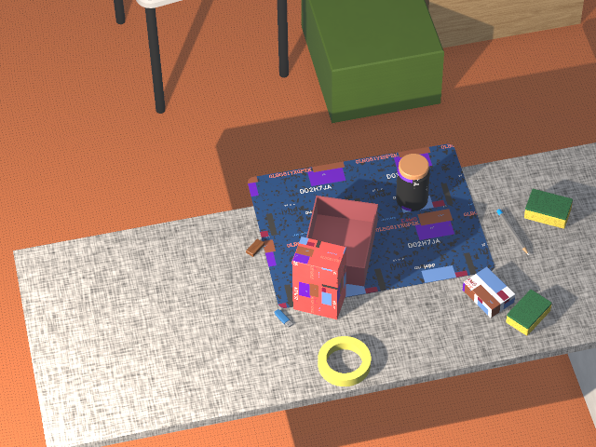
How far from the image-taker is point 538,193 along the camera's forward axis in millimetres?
4268

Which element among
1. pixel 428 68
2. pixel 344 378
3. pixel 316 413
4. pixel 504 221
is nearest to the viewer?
pixel 344 378

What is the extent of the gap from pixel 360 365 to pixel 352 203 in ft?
1.318

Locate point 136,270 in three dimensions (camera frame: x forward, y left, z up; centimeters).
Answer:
(419.8, 35.1, -10.2)

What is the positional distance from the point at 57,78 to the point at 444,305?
193.4cm

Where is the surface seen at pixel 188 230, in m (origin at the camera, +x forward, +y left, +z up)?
(4.264, 0.241, -0.015)

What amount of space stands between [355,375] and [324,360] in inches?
2.89

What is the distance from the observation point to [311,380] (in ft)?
13.183

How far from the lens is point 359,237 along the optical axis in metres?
4.239

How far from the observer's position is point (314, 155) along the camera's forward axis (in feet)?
17.948

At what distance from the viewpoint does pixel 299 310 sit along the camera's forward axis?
4.124 meters

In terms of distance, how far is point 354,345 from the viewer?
404.3cm

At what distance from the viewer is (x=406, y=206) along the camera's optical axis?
4269 mm

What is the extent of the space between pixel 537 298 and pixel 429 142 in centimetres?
145.3

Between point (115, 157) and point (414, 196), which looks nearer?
point (414, 196)

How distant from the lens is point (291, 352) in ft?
13.325

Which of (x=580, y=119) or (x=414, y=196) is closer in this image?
(x=414, y=196)
